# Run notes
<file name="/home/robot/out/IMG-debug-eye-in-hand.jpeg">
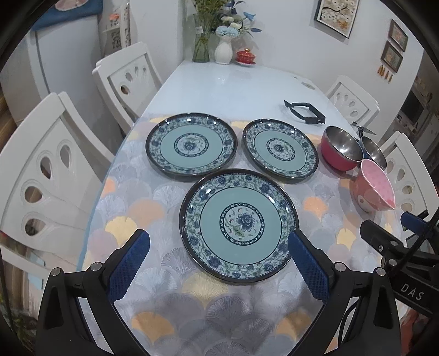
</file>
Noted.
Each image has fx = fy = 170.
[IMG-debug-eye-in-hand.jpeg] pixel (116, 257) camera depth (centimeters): 7
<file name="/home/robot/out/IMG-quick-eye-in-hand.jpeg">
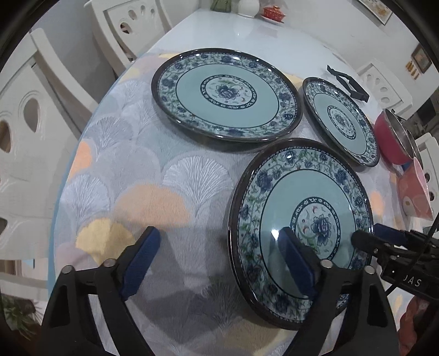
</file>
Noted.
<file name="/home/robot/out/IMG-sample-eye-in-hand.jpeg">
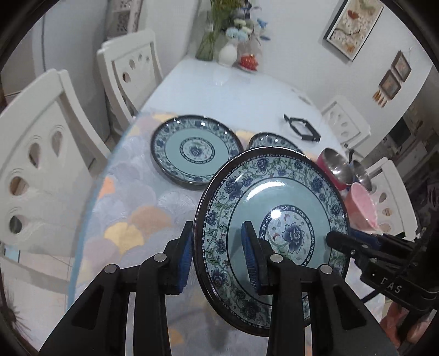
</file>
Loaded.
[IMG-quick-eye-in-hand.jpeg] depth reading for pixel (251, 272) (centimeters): 10
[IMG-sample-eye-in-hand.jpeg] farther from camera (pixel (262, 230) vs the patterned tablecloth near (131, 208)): patterned tablecloth near (131, 208)
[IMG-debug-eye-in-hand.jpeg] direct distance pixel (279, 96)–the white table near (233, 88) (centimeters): 17
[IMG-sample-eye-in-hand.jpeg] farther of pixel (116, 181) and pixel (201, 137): pixel (201, 137)
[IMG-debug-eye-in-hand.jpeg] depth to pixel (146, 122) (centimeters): 35
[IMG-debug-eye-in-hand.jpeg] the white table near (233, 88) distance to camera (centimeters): 53
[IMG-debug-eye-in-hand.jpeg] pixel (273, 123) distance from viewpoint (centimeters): 37
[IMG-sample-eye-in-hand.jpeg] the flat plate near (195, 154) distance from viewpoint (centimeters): 31
